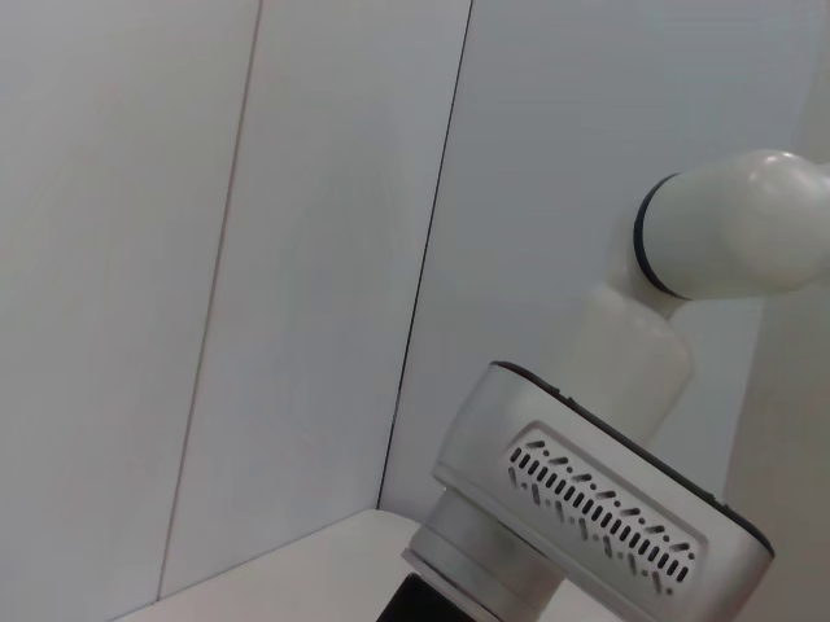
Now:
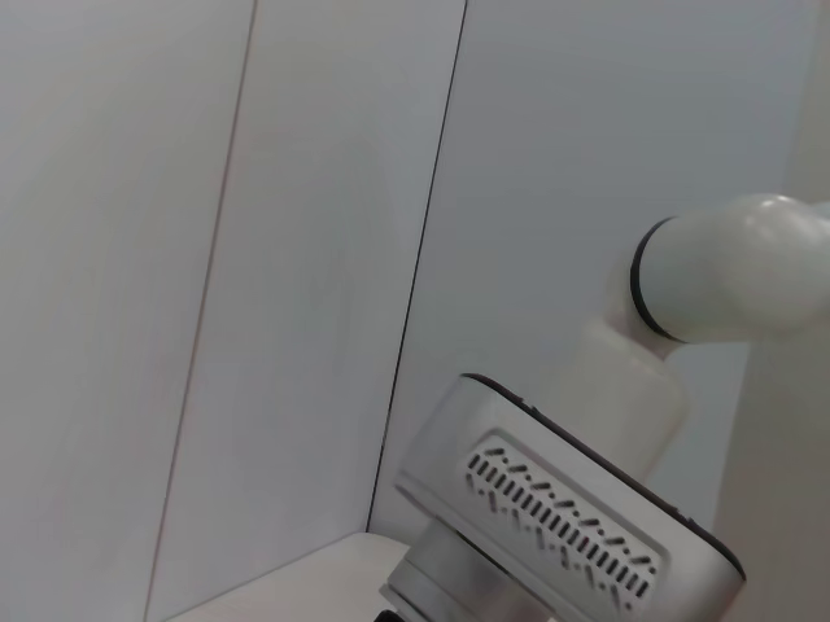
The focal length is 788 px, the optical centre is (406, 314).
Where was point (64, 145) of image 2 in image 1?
[77, 121]
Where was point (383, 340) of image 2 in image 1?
[393, 319]
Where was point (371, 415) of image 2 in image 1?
[382, 393]
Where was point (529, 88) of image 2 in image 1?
[538, 66]
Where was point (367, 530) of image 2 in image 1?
[378, 507]
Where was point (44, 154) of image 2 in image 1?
[58, 130]
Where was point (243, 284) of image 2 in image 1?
[254, 261]
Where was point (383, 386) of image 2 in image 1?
[393, 365]
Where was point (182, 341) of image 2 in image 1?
[195, 317]
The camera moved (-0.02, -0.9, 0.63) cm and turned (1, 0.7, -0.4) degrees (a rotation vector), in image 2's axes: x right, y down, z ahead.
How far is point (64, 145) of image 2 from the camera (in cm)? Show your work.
Match in image 1: (77, 121)
Lens distortion: small
Without the rotation = (77, 121) rotated by (-1, -0.7, 0.4) degrees = (68, 132)
Shift in y = 132 - 145 = -13 px
Pixels from centre = 132 - 314 = -182 px
Depth = (focal length * move down - pixels from centre * move ahead) / shift = (788 * (-0.9) - (-182) * 0.63) / (-13) = (-709.2 - (-114.66)) / (-13) = -594.54 / (-13) = 45.7 cm
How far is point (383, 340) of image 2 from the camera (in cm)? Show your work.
Match in image 1: (393, 319)
Lens distortion: small
Without the rotation = (393, 319) rotated by (-1, -0.7, 0.4) degrees = (383, 333)
Shift in y = 333 - 340 = -7 px, too small to triangulate
Depth by eye: about 93.4 cm
